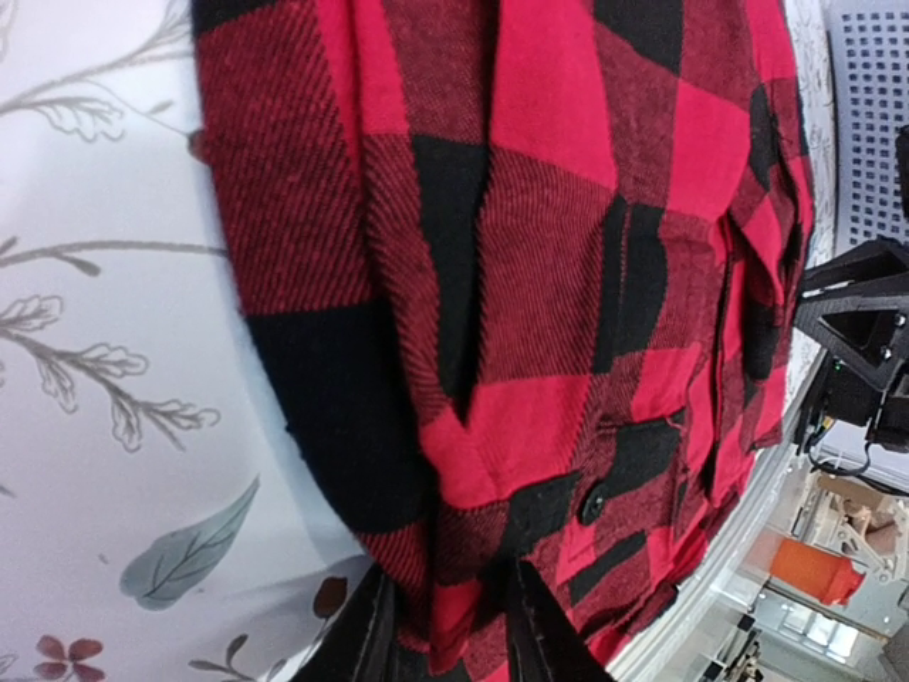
(1) Suppose the picture is shown in a mirror. Does the black button at (x=594, y=503) then appear on the right?
Solution: no
(2) Suppose the image is cut in two down the middle and only the right piece is saved. Is the black button at (x=594, y=503) in the saved piece?
Solution: yes
